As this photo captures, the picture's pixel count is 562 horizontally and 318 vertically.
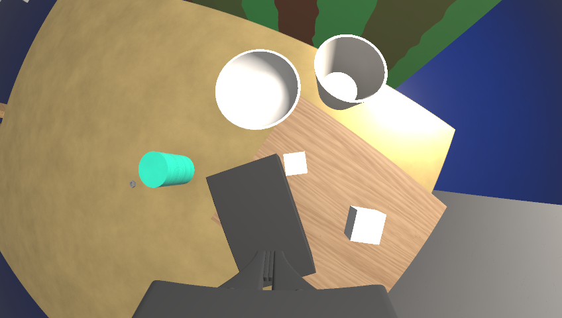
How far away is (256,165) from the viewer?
0.804 feet

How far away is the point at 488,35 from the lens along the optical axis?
0.938m

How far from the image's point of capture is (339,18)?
611mm

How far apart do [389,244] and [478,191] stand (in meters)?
0.999

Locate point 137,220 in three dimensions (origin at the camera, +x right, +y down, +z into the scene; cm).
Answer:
(-21.6, 9.2, 32.2)

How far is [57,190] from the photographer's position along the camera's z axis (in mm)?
332

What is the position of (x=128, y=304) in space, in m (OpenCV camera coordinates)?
(-0.261, 0.249, 0.316)

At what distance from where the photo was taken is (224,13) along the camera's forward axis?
0.331m

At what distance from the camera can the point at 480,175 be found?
0.911 metres

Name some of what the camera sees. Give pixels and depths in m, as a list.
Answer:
- cube (364, 225): 0.270 m
- bowl (258, 89): 0.317 m
- box (260, 214): 0.243 m
- cup (348, 71): 0.304 m
- cylinder (165, 169): 0.245 m
- nut (130, 183): 0.322 m

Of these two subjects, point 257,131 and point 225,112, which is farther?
point 257,131

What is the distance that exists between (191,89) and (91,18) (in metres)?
0.331

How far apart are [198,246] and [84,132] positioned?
0.925 ft

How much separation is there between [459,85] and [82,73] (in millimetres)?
1382

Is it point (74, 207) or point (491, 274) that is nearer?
point (74, 207)

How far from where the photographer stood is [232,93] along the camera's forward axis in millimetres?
312

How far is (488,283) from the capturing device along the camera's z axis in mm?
358

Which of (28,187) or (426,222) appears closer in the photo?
(426,222)
